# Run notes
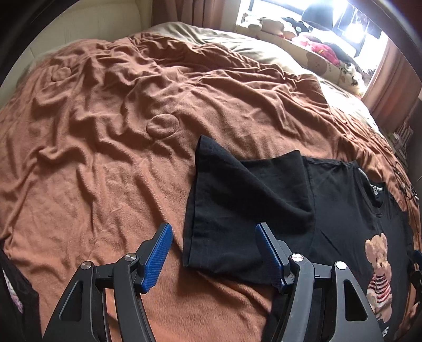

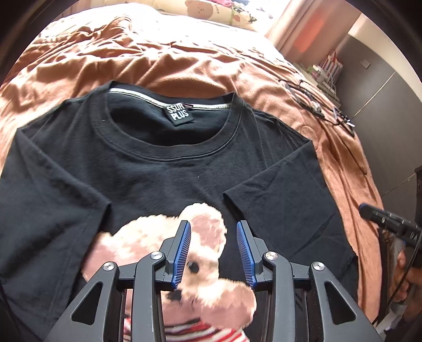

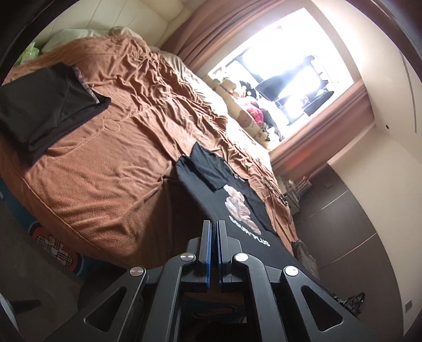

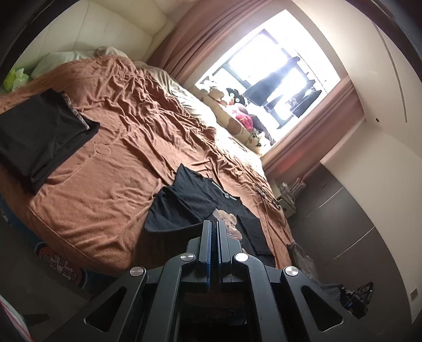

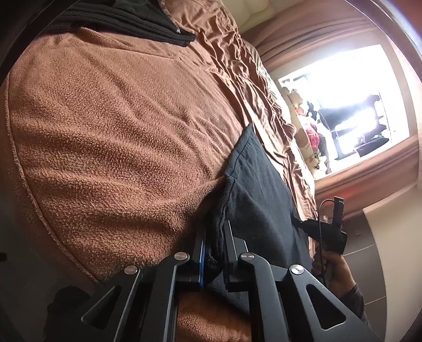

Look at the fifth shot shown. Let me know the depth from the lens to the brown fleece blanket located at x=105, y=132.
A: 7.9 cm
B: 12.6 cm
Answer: A: 7.9 cm
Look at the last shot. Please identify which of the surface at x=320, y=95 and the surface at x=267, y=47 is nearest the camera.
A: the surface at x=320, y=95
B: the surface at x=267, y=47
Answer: B: the surface at x=267, y=47
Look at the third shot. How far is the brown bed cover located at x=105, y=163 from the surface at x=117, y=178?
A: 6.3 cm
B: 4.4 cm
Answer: B: 4.4 cm
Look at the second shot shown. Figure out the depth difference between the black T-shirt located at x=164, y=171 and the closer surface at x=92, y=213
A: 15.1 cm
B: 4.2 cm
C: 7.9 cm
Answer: B: 4.2 cm
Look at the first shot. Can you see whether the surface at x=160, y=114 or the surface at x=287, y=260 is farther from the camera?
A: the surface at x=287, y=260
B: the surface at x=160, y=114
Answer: B: the surface at x=160, y=114
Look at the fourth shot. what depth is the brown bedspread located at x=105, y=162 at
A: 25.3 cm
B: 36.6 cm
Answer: B: 36.6 cm
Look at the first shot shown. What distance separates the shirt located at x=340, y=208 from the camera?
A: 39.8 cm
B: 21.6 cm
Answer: B: 21.6 cm
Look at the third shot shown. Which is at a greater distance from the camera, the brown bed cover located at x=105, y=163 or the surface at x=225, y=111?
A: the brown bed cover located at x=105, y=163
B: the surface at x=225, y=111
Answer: B: the surface at x=225, y=111
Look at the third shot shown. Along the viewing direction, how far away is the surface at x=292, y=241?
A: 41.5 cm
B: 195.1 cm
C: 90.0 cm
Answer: C: 90.0 cm
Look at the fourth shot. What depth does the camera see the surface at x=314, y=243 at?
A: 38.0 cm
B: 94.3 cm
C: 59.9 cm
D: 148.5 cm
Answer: D: 148.5 cm
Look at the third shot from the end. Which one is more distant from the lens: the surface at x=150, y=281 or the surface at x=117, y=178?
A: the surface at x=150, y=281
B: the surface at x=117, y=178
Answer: B: the surface at x=117, y=178
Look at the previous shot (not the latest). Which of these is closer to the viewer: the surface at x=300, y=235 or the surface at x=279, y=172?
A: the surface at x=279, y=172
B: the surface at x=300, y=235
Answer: B: the surface at x=300, y=235
